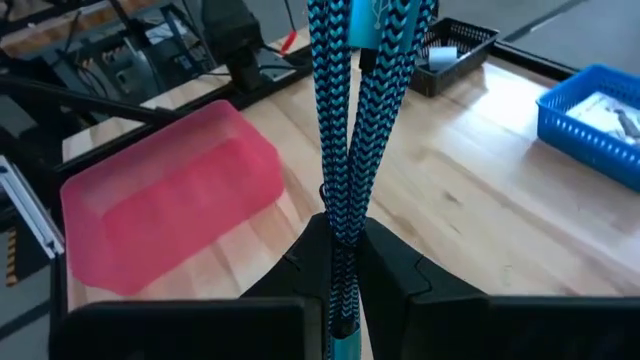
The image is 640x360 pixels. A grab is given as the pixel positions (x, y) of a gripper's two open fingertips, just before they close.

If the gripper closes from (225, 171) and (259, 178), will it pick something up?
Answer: No

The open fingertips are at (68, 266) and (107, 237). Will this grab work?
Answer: Yes

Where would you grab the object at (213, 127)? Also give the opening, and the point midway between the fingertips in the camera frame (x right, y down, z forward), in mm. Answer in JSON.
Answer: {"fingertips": [[63, 269], [111, 230]], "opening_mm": 63, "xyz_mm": [-275, 85, 387]}

